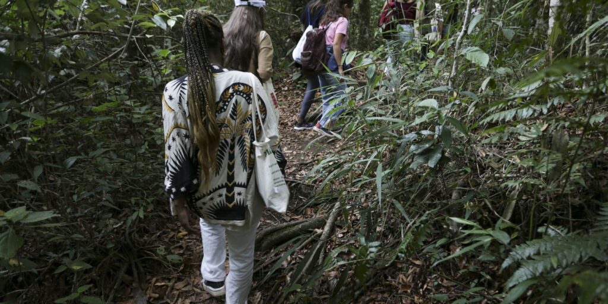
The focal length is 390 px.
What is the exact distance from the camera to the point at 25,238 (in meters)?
2.99

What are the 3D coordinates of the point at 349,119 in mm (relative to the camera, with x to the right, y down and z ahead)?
(411, -298, 3504)

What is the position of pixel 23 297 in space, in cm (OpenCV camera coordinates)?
(-205, 106, 283)

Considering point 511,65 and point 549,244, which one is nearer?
point 549,244

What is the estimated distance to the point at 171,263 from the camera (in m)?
3.57

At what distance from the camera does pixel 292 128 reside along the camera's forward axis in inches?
251

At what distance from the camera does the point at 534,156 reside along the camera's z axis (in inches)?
96.8

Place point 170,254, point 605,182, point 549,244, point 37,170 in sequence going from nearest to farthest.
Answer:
point 549,244 < point 605,182 < point 37,170 < point 170,254

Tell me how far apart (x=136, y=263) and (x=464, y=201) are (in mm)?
2763

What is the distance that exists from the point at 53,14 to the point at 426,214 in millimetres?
2981

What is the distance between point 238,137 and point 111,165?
1945 millimetres

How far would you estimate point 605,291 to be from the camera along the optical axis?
0.87 meters

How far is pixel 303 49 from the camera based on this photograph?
527 centimetres

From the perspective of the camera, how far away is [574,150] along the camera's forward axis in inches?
82.3

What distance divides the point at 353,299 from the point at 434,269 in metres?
0.57

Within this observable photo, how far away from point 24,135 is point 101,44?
1563 millimetres

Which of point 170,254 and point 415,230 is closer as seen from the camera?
point 415,230

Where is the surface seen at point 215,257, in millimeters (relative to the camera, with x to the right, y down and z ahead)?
(-677, 814, 2975)

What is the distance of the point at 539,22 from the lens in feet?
10.2

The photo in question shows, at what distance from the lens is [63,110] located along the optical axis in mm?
3551

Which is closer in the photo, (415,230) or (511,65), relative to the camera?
(415,230)

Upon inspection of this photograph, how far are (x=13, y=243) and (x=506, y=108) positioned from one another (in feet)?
10.7

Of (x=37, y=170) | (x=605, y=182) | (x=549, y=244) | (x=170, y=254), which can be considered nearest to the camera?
(x=549, y=244)
